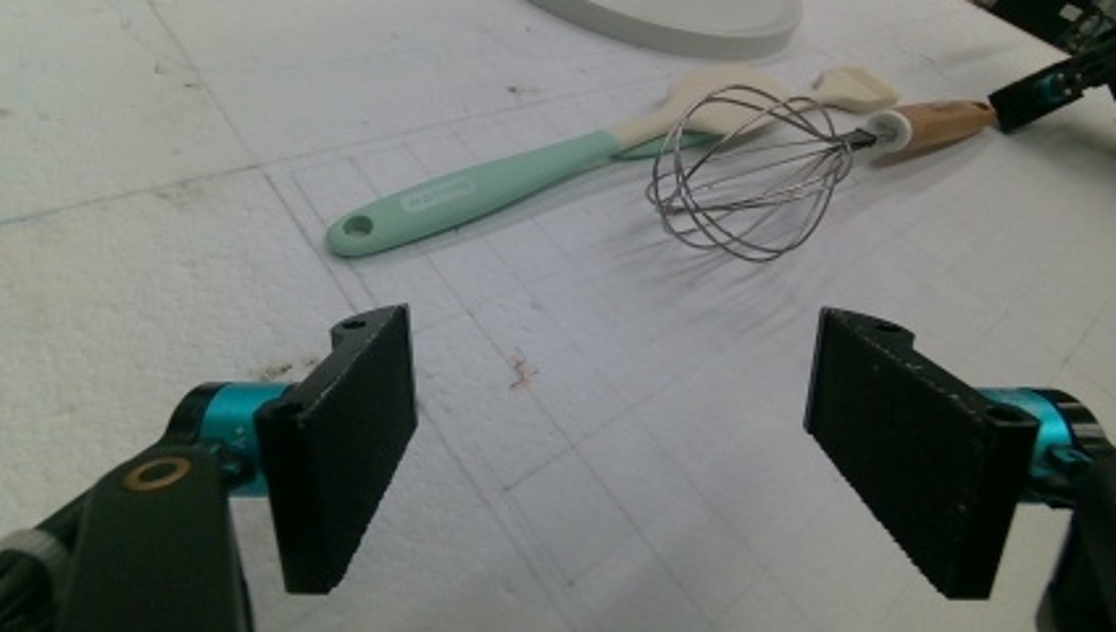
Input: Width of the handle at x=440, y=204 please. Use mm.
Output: 16
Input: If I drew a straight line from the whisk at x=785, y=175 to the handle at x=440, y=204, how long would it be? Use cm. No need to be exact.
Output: 15
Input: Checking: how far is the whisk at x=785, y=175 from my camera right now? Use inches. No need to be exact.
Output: 9
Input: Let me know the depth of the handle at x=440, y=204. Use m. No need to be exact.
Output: 0.17
